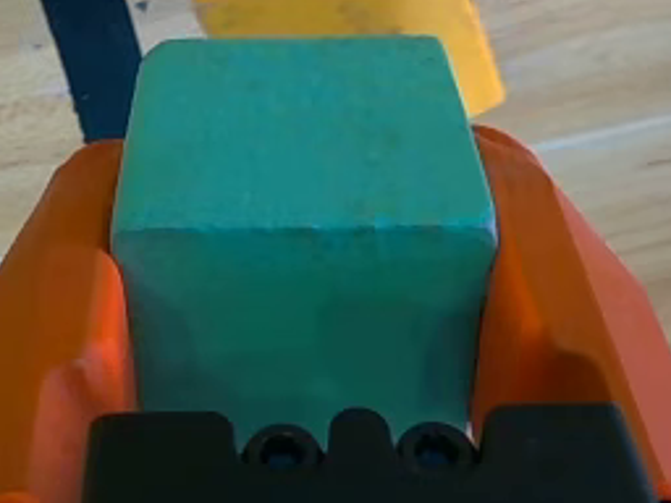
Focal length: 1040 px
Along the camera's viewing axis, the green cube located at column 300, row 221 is 4.4 inches out.
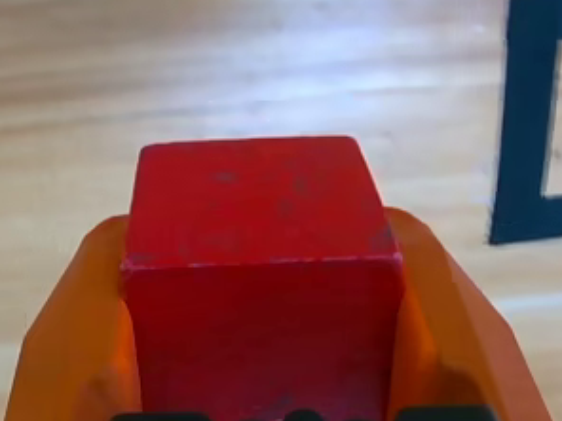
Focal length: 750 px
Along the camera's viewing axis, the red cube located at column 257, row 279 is 4.3 inches out.
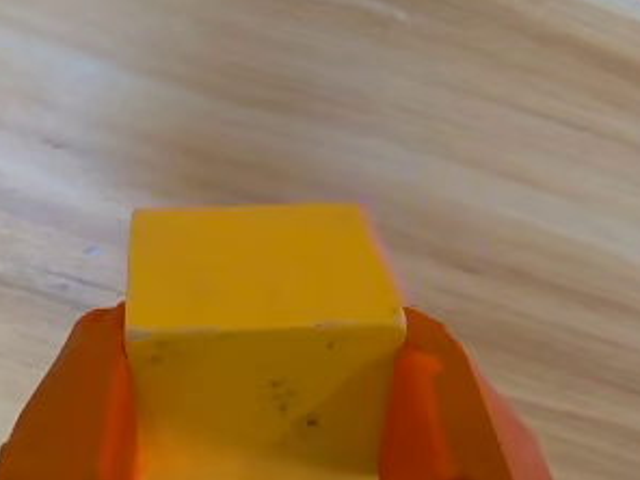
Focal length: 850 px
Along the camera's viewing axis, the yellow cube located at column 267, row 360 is 4.9 inches out.
